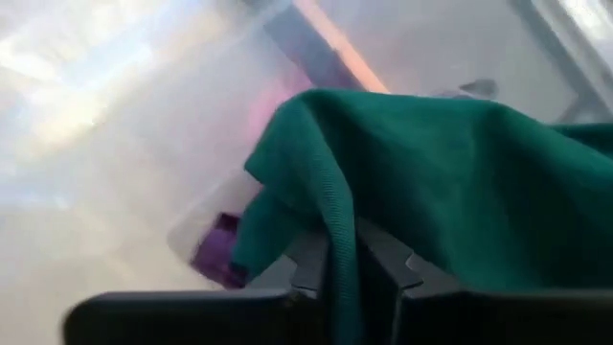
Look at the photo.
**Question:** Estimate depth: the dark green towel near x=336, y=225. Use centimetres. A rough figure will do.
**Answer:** About 9 centimetres.

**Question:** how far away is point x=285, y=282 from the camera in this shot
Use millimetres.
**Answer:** Approximately 62 millimetres.

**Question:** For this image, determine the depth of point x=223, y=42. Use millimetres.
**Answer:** Roughly 213 millimetres.

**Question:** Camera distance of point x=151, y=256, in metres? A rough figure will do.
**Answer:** Estimated at 0.20 metres.

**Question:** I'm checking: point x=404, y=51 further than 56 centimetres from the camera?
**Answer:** no

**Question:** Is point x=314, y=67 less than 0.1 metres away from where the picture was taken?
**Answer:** no

